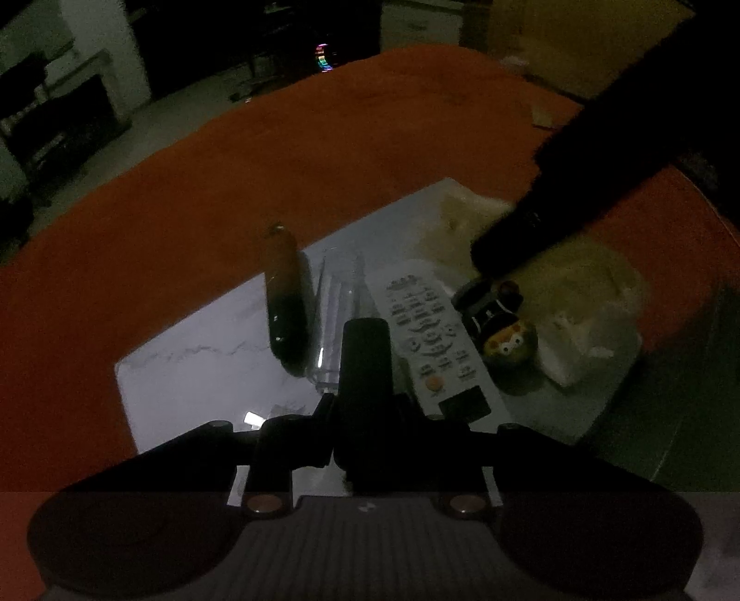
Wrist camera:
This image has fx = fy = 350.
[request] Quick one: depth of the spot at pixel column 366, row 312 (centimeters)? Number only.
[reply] 25
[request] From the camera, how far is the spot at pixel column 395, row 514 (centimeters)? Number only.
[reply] 6
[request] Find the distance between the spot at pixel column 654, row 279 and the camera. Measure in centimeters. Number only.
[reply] 28
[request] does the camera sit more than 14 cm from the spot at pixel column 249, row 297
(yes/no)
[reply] yes
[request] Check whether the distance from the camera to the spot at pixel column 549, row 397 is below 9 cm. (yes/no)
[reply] no
